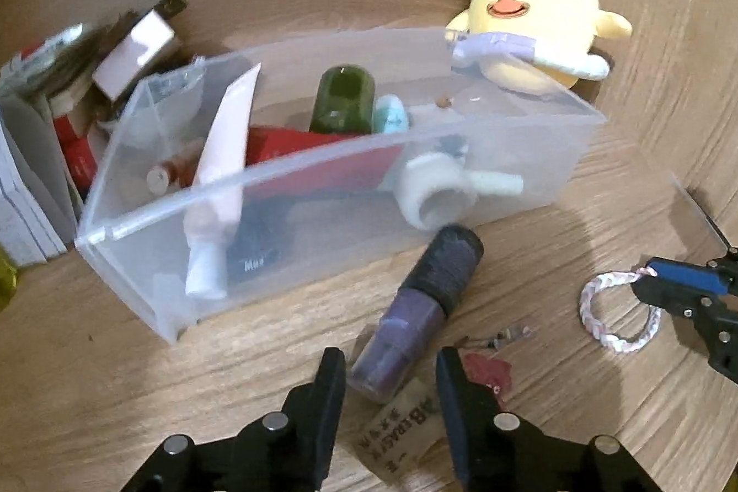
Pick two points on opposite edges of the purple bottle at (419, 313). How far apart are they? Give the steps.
Physical size: about 2.3 cm
Edges: (395, 298), (441, 328)
Size in the image = sqrt((441 - 395)^2 + (328 - 298)^2) = 55 px
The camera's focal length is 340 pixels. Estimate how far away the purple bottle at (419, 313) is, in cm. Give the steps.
Distance = focal length * physical size / size in the image = 340 * 2.3 / 55 = 14.2 cm
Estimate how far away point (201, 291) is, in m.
0.13
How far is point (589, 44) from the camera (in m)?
0.24
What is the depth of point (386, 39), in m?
0.22
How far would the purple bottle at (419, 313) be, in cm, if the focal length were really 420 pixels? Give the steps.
Distance = focal length * physical size / size in the image = 420 * 2.3 / 55 = 17.6 cm
